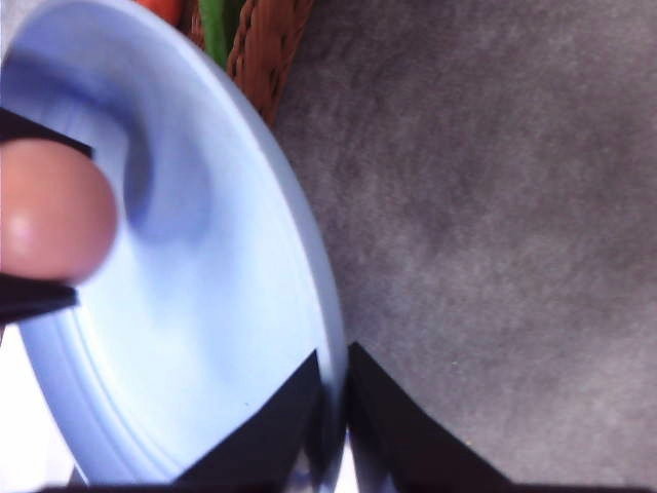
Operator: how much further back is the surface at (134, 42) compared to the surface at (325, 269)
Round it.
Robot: About 4 centimetres.
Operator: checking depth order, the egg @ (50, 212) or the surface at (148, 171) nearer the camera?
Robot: The egg @ (50, 212).
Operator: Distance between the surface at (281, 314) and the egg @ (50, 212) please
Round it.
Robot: About 8 centimetres.
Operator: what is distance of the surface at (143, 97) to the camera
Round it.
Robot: About 15 centimetres.
